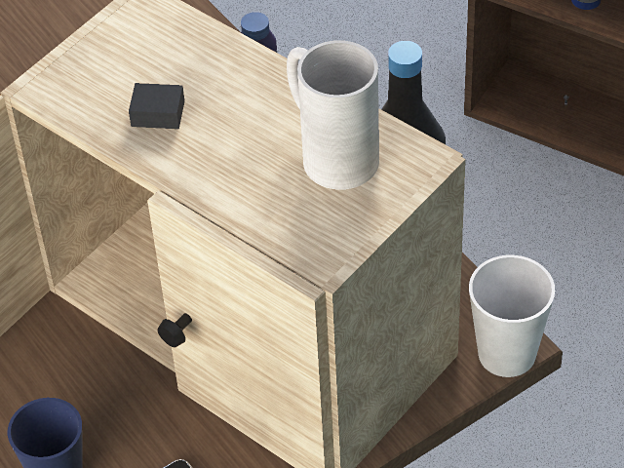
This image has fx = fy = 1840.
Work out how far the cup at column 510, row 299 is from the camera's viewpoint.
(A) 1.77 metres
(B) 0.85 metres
(A) 1.77 metres
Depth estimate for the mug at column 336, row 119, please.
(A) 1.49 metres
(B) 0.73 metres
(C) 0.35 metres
(A) 1.49 metres
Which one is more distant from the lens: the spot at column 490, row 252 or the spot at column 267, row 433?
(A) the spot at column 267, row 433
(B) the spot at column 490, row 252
(B) the spot at column 490, row 252
